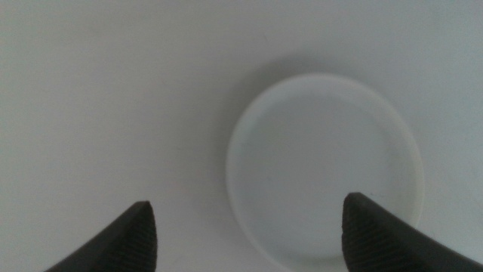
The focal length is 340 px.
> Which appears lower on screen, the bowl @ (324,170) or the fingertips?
the fingertips
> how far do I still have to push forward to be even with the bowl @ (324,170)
0.201 m
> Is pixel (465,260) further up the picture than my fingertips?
no
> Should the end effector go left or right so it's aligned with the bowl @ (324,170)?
right
